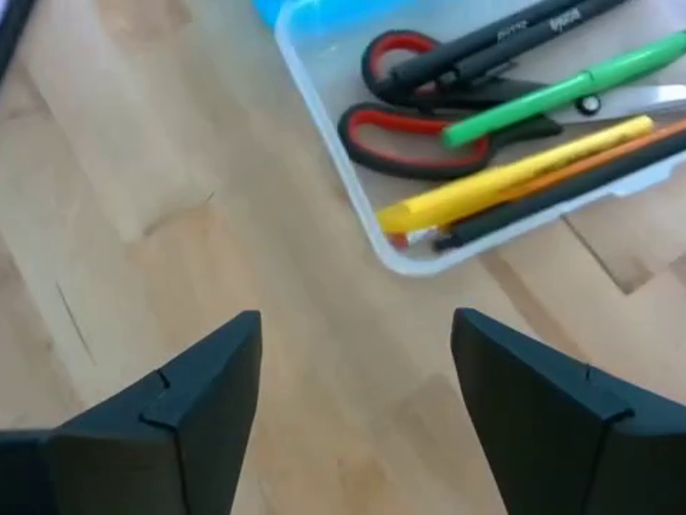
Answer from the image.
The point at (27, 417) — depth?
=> about 18.8 centimeters
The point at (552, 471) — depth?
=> about 7.2 centimeters
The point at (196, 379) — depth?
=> about 7.0 centimeters
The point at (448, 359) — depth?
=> about 20.0 centimeters
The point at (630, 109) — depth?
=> about 22.5 centimeters
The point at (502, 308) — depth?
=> about 20.6 centimeters
